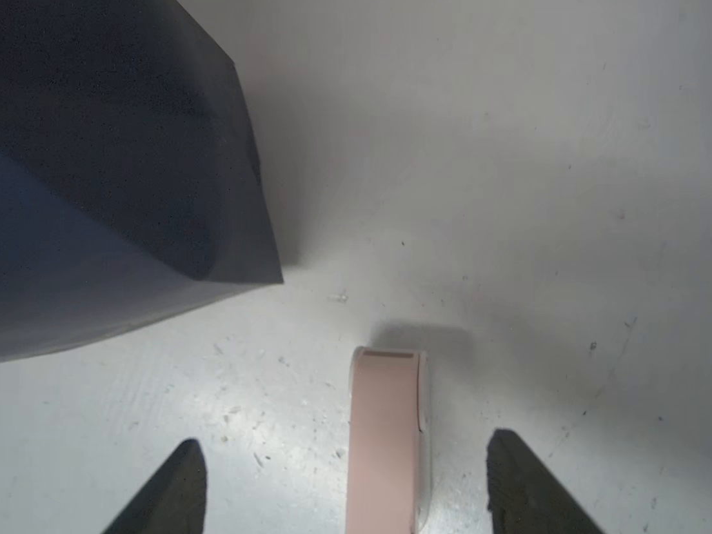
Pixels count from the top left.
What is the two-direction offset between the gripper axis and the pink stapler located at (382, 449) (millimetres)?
right by 19 and down by 43
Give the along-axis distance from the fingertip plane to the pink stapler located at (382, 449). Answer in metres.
0.034
